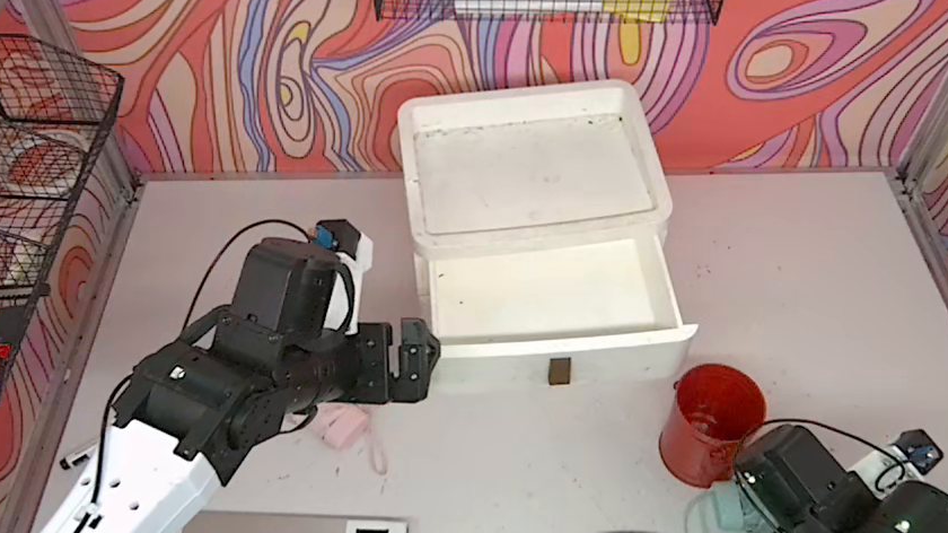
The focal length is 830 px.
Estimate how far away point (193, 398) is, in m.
0.495
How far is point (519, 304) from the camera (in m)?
0.891
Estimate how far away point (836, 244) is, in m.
1.144
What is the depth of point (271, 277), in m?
0.543
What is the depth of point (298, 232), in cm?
64.6
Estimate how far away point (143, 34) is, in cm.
108.5
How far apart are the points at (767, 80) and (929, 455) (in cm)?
62.1
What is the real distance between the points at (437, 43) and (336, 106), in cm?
18.0
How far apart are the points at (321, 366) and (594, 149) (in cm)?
44.2
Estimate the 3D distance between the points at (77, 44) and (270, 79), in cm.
24.5
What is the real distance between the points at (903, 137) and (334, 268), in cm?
99.4
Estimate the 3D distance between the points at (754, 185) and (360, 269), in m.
0.767
